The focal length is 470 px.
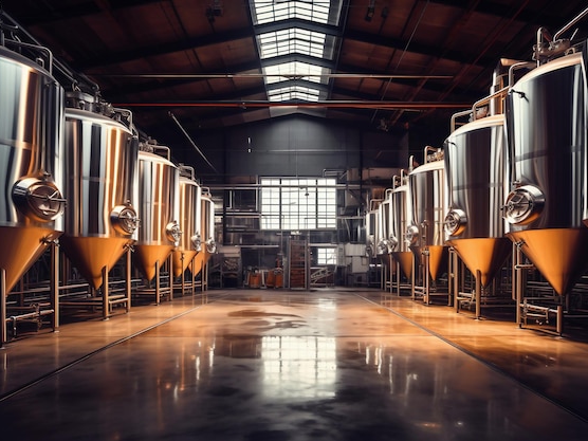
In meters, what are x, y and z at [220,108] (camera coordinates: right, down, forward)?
(-3.11, -4.75, 19.85)

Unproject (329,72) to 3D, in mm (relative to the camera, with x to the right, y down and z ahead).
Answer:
(1285, -5359, 16904)

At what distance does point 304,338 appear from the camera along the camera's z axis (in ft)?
18.6

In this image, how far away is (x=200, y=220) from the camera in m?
14.9

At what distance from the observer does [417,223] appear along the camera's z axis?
10480 mm

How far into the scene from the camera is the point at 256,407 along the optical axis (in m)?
3.00

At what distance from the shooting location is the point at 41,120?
5.31m

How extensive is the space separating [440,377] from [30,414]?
2.95m

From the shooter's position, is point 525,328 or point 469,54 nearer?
point 525,328

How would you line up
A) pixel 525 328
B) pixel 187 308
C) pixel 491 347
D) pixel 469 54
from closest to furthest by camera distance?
pixel 491 347 < pixel 525 328 < pixel 187 308 < pixel 469 54

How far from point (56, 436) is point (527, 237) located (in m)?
5.17

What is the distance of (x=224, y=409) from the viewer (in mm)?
2955

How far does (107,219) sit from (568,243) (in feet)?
20.3

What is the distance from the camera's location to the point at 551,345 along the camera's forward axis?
17.2 feet

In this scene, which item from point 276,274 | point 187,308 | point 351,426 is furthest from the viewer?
point 276,274

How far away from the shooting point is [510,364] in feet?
13.9

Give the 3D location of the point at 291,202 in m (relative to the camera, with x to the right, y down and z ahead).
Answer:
(-0.12, -0.84, 21.80)

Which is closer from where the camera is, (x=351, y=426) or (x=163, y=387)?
(x=351, y=426)

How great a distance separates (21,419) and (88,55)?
1156 centimetres

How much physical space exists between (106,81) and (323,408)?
43.8 feet

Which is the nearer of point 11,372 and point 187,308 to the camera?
point 11,372

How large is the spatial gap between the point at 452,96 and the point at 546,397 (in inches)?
550

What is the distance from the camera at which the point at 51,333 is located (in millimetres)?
6196
